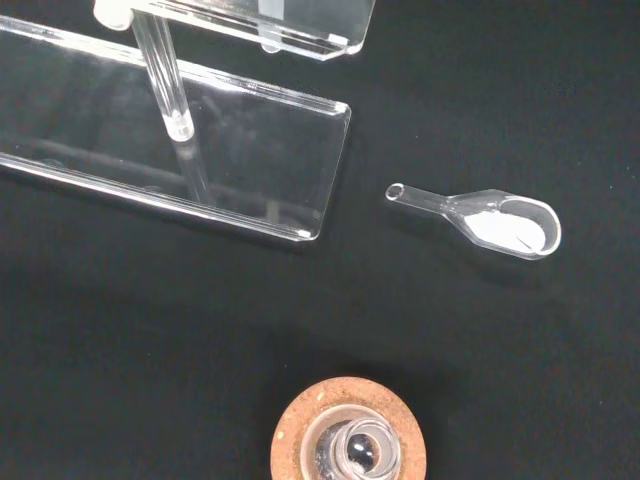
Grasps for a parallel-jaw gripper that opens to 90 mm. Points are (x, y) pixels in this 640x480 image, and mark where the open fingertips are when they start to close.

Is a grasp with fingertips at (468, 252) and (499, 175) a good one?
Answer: Yes

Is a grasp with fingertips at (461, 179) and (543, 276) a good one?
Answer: Yes

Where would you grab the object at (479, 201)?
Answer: [[481, 254], [498, 179]]

